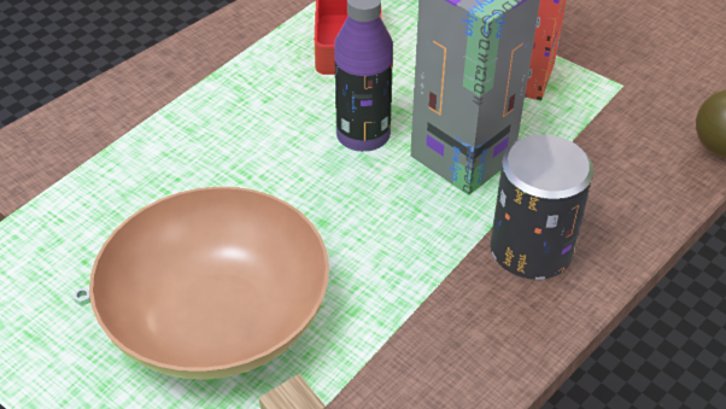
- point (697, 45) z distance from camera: 1079 millimeters
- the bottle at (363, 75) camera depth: 888 millimeters
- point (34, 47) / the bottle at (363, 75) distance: 1381 millimeters
